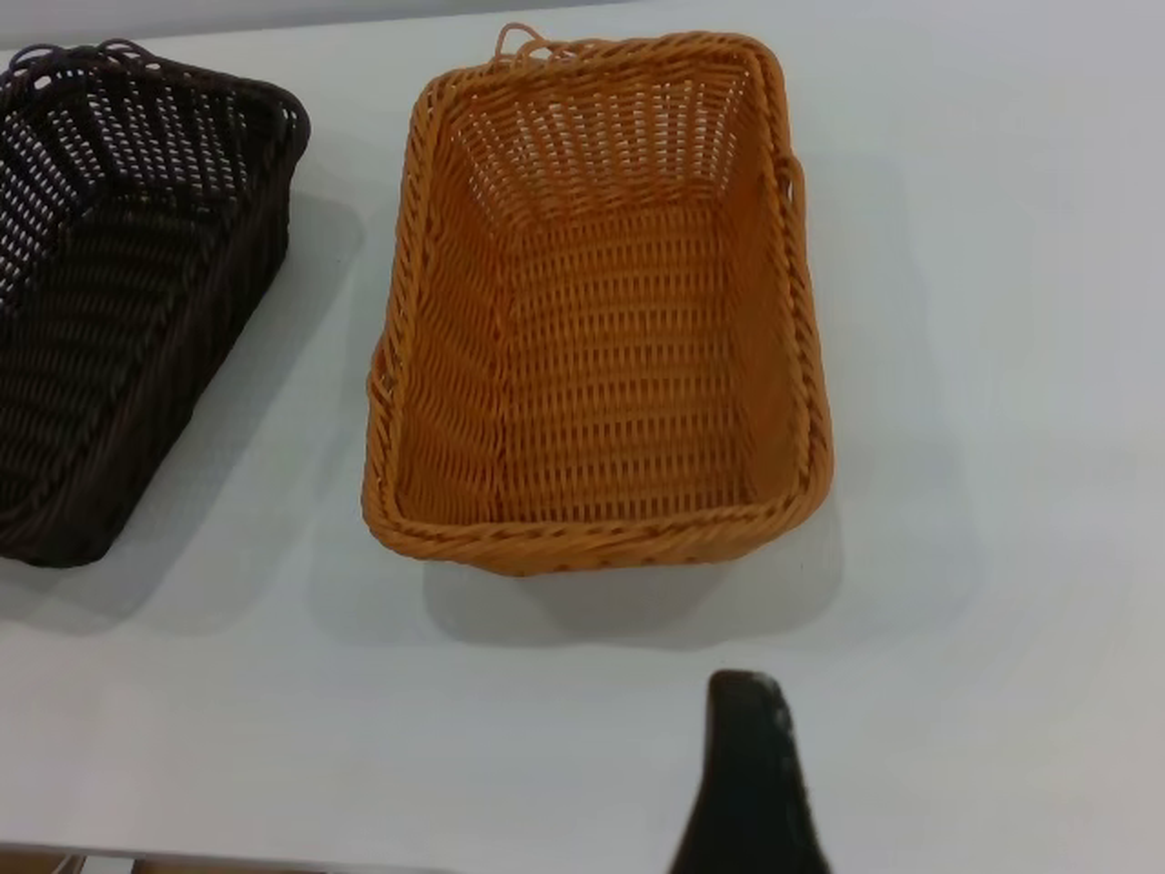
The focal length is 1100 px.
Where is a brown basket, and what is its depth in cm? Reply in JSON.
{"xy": [601, 310], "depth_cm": 57.9}
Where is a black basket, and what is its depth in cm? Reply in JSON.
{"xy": [130, 274], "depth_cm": 64.1}
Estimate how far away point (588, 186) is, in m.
0.610
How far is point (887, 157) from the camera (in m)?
0.611
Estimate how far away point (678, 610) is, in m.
0.499
